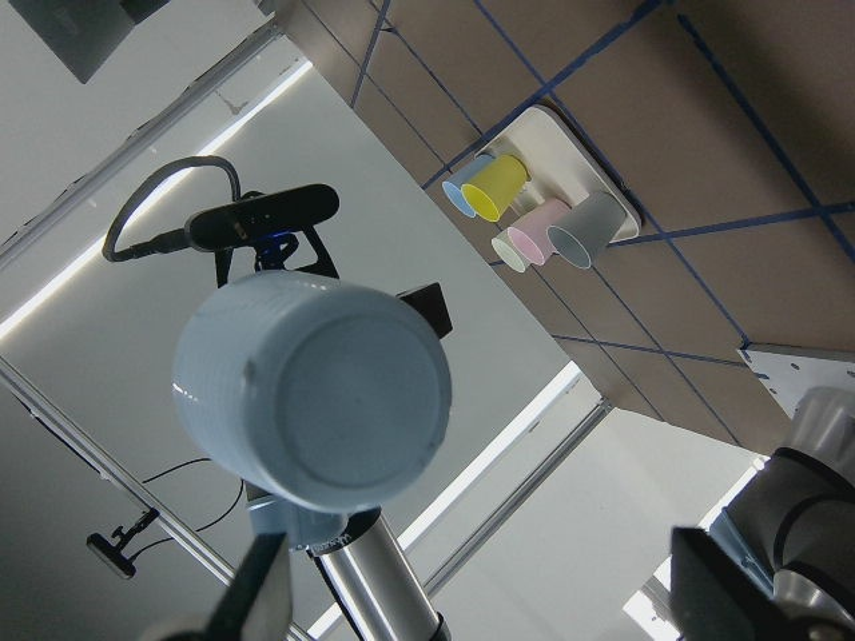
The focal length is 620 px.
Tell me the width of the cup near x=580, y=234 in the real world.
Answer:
2.5 inches.
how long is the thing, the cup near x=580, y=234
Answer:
4.1 inches.
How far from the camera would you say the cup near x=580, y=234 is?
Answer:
31.1 inches.
